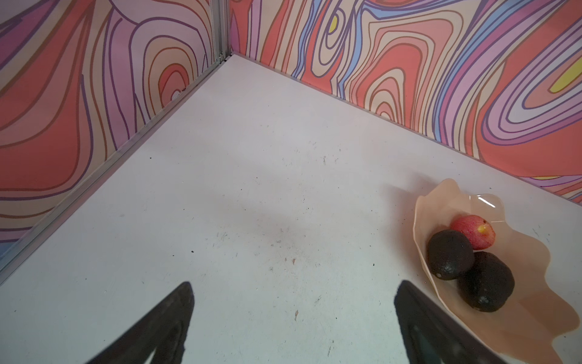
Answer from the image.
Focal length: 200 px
Input: From the tips of the fingers, how far is it to the fruit bowl @ [518, 330]?
A. 43.6 centimeters B. 4.9 centimeters C. 21.0 centimeters D. 10.1 centimeters
Output: A
Input: left or right for the avocado @ [449, 249]
A. left B. right
Output: B
Input: How deep is the avocado @ [449, 249] relative to the fingertips, in the gripper's pointing direction?
A. 10.6 centimeters B. 17.9 centimeters C. 6.3 centimeters
Output: B
Input: left or right of the jaws: the red fruit @ [471, 225]
A. right B. left
Output: A
Input: What's the forward offset of the red fruit @ [471, 225] from the fingertips along the tool axis?
A. 10.9 centimeters B. 22.0 centimeters
Output: B
